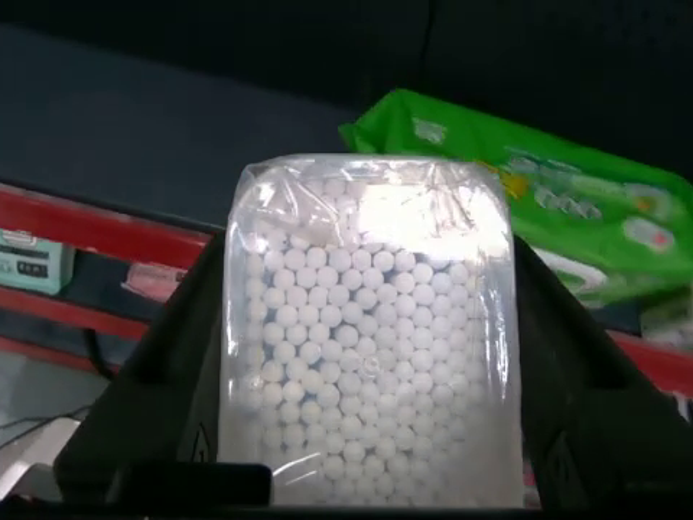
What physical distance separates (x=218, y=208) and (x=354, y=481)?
0.288 metres

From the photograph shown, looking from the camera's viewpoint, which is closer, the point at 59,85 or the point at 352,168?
the point at 352,168

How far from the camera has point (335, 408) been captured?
0.296 feet

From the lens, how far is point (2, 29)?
0.391 m

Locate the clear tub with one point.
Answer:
(368, 360)

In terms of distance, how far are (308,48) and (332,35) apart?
28mm

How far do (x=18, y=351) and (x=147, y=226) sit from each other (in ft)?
3.630

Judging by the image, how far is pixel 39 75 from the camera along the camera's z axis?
37.9 centimetres

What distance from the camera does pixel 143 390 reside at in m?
0.076

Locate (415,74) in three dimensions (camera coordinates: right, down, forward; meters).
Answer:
(0.061, -0.165, 0.427)

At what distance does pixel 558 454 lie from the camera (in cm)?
8.4

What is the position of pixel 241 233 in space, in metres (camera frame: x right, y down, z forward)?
(-0.021, -0.005, 0.093)

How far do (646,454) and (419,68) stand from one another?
0.414m

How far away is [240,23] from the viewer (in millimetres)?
424

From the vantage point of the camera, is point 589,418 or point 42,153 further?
point 42,153

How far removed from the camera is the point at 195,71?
398 mm

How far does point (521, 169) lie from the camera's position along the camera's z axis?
0.264 meters

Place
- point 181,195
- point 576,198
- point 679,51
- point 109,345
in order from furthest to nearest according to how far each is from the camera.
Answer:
1. point 109,345
2. point 679,51
3. point 181,195
4. point 576,198
